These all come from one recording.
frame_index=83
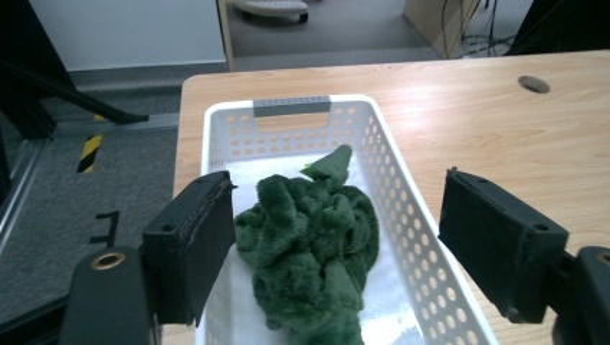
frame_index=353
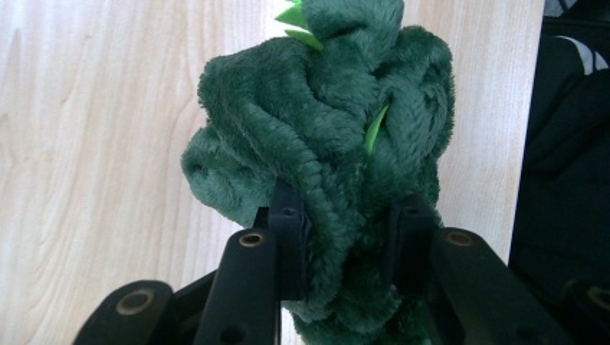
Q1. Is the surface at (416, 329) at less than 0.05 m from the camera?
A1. Nope

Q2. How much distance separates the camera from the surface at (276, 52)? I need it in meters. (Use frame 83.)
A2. It's 1.554 m away.

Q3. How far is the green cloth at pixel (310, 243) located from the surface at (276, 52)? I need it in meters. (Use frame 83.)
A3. It's about 1.497 m.

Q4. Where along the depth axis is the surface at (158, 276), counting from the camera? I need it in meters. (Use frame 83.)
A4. About 0.066 m.

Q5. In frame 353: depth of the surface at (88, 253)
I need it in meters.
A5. The depth is 0.250 m.

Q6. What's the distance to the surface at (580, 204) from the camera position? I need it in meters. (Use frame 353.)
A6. I'd say 0.239 m.

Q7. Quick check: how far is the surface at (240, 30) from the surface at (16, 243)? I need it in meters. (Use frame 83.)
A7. About 1.329 m.

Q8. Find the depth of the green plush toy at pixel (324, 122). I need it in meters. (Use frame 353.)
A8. I'd say 0.073 m.

